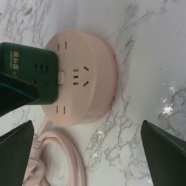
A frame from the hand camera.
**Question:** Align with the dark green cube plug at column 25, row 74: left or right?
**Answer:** left

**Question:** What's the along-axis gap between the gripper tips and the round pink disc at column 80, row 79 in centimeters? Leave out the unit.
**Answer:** 5.5

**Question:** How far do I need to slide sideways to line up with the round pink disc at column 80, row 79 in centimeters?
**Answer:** left 0.6

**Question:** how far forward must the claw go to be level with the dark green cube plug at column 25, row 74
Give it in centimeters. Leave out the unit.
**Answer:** 5.6

